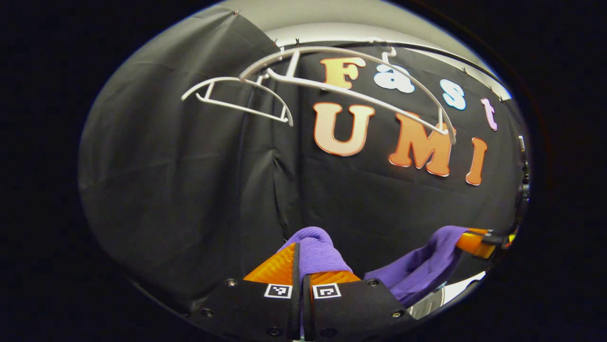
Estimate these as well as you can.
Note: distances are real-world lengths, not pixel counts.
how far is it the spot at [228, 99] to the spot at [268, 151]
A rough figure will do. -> The straight-line distance between the spot at [228, 99] and the spot at [268, 151] is 18 inches.
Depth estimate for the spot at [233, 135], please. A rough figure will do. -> The distance from the camera to the spot at [233, 135] is 26 inches.
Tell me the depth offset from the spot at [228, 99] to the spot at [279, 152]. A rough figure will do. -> The depth of the spot at [279, 152] exceeds that of the spot at [228, 99] by 15 inches.
